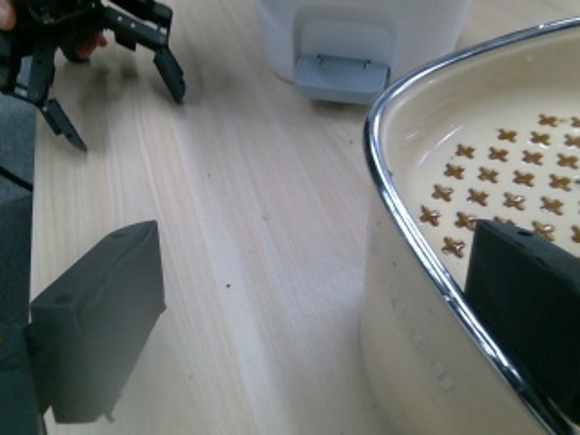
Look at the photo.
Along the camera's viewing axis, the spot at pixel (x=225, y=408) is 0.192 metres out.
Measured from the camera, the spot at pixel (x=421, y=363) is 0.117 metres away.
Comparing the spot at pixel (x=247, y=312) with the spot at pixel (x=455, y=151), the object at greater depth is the spot at pixel (x=247, y=312).
